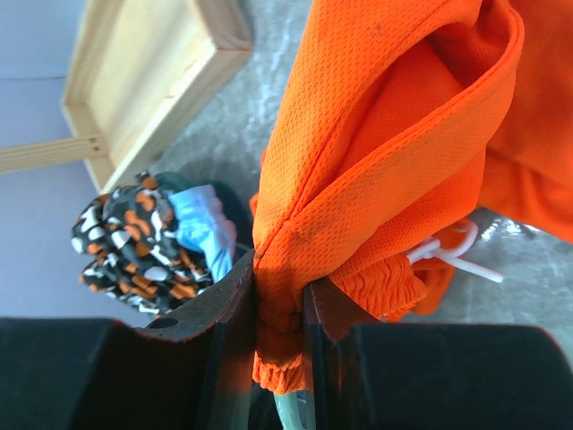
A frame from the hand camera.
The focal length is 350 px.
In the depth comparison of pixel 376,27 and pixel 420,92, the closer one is pixel 376,27.
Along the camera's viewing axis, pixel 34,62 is 784 millimeters out.
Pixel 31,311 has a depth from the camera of 717 millimeters.
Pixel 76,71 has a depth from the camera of 676 millimeters.
